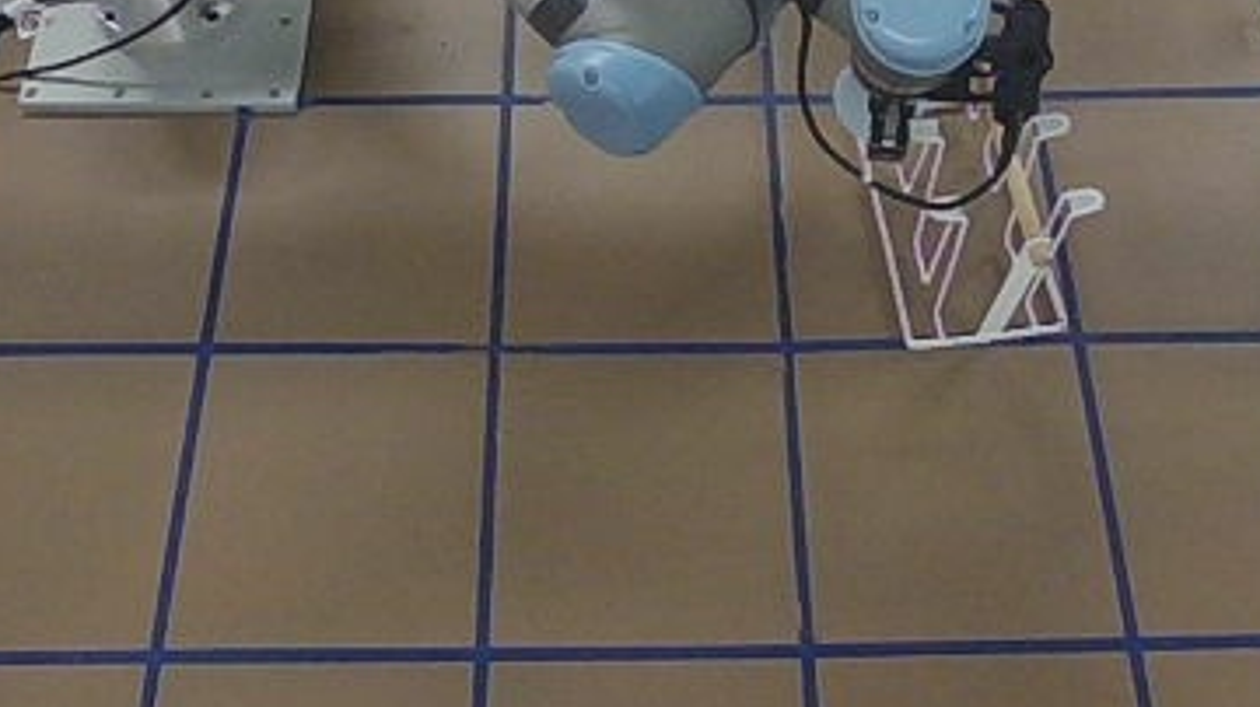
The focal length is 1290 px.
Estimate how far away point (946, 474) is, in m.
1.01
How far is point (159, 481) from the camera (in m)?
1.01
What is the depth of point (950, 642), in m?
0.95
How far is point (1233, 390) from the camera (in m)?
1.04
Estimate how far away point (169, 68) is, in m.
1.18
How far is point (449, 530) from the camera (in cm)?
99.0
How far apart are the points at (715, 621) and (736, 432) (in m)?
0.14
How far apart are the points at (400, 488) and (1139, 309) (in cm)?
61.9
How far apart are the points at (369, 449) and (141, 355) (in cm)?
20.9
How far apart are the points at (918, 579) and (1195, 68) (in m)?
0.55
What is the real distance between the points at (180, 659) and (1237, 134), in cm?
97.6
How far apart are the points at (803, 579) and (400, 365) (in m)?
0.36
